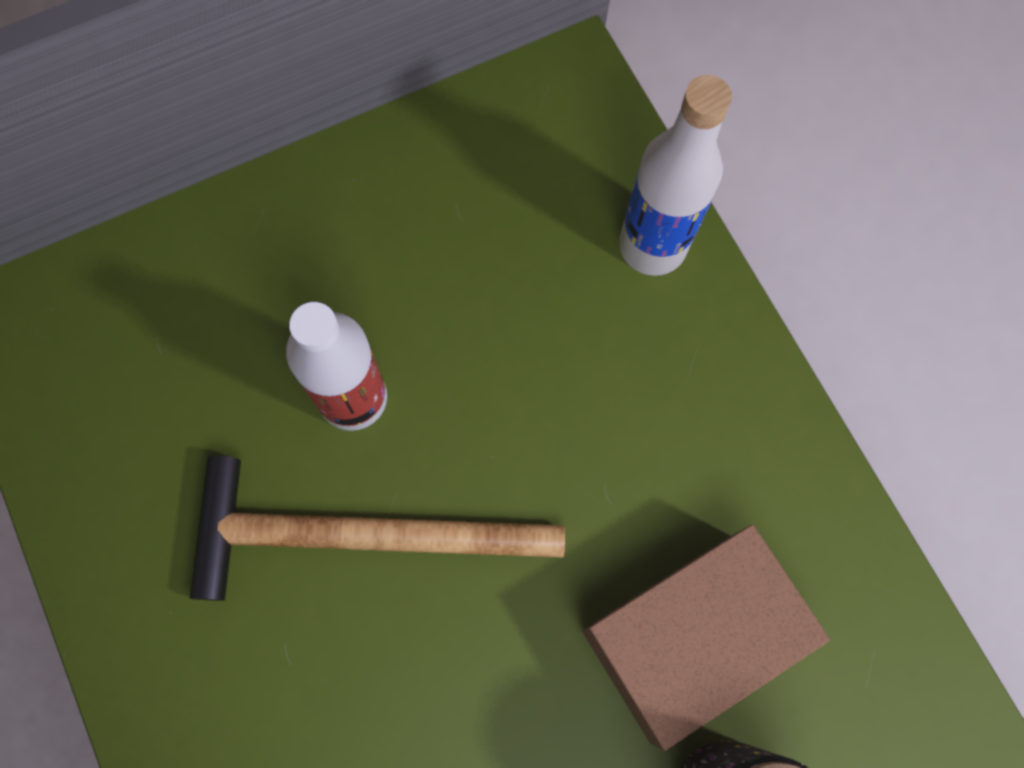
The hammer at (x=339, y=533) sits 74.9cm from the camera.
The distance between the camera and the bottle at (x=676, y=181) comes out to 69.3cm.
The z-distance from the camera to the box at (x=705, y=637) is 69.0cm.
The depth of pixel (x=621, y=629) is 69.1cm.
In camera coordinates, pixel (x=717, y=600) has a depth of 69.7cm.
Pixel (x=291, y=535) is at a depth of 74.9cm.
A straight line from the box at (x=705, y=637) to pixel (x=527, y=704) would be 15.0cm long.
